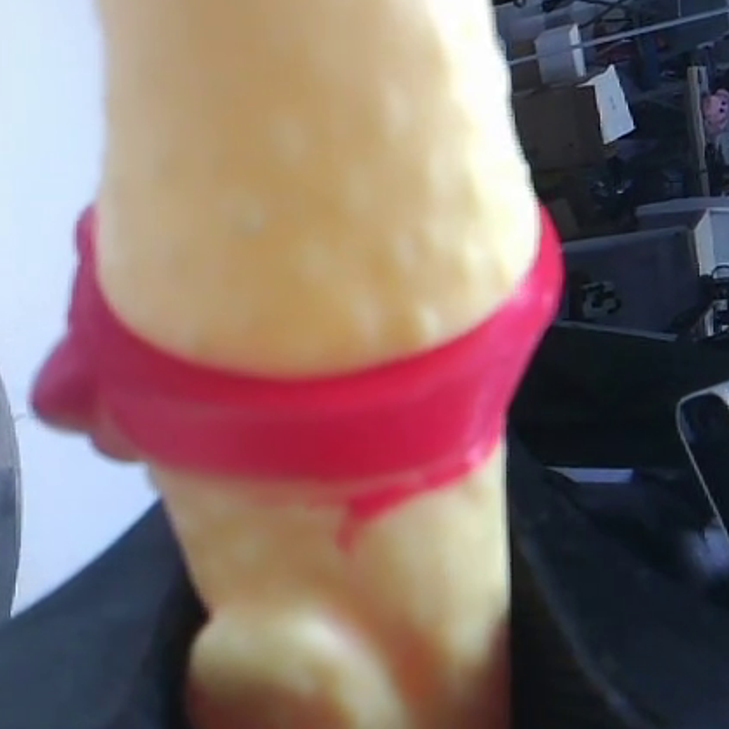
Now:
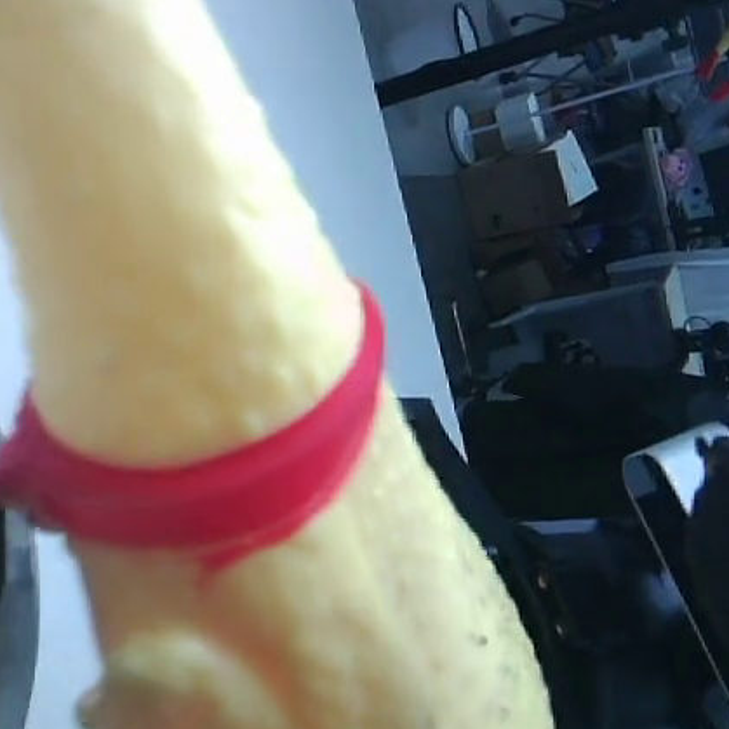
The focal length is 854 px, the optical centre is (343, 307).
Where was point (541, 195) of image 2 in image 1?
[576, 132]
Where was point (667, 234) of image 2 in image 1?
[702, 178]
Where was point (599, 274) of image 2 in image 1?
[628, 216]
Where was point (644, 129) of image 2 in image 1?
[689, 68]
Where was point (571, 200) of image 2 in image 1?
[606, 139]
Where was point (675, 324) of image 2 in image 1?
[703, 270]
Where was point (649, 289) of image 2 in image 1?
[678, 234]
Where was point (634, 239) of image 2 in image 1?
[667, 181]
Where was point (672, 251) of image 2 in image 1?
[706, 196]
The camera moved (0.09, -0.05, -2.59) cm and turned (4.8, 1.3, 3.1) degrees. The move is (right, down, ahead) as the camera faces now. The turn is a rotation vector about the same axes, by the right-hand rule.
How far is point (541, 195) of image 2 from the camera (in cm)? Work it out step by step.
Match in image 1: (576, 132)
Lens distortion: small
Corrected for the turn = (576, 132) rotated by (-4.8, -1.3, -3.1) degrees = (545, 195)
Disparity in x = 545 - 541 = 4 px, too small to triangulate
Depth ~ 352.2 cm
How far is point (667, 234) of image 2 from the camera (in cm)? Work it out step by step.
Match in image 1: (702, 178)
Lens distortion: small
Corrected for the turn = (702, 178) rotated by (-4.8, -1.3, -3.1) degrees = (671, 233)
Disparity in x = 671 - 667 = 4 px, too small to triangulate
Depth ~ 371.2 cm
